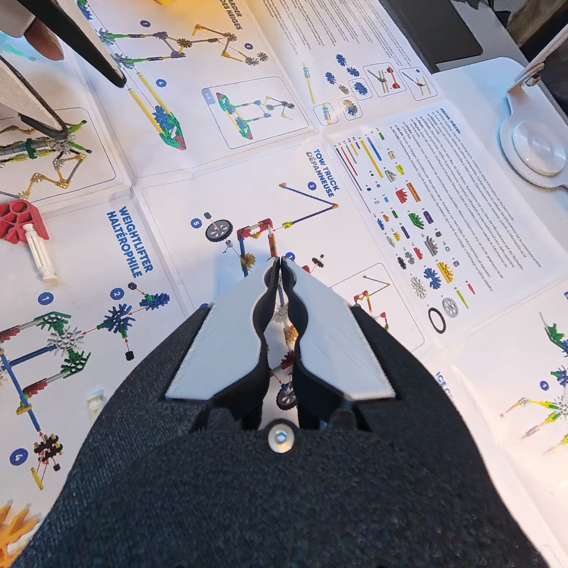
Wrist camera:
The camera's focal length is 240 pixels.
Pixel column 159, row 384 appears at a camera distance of 7 centimeters.
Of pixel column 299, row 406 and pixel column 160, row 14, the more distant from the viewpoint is pixel column 160, row 14.
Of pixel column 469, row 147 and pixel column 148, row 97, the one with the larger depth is pixel column 469, row 147.
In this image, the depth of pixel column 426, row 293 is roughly 18 centimeters.
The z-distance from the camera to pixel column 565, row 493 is 16 centimeters.
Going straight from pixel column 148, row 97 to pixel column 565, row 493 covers 39 centimeters.
